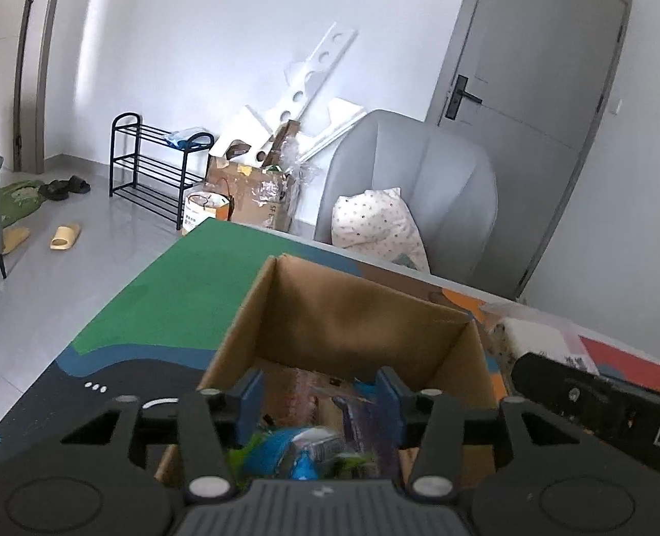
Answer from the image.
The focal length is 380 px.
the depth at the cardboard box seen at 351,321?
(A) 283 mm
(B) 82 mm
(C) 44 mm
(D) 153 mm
A
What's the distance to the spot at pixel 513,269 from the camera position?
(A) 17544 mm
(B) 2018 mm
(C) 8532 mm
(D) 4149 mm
B
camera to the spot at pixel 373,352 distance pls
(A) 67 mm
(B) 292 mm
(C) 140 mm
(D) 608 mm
B
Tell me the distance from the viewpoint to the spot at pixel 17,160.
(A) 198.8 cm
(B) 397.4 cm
A
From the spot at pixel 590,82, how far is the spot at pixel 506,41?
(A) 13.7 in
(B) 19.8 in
B
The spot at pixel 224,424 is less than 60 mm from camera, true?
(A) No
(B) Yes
A
